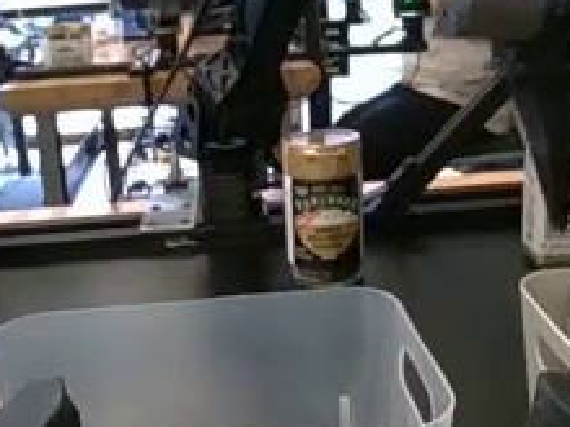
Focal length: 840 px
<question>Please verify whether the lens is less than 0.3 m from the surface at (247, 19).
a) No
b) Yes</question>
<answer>a)</answer>
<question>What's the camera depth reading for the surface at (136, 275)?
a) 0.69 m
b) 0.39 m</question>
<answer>a)</answer>
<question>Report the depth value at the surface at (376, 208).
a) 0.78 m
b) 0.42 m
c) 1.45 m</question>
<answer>a)</answer>
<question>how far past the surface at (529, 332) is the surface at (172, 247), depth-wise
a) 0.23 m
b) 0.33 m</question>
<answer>b)</answer>
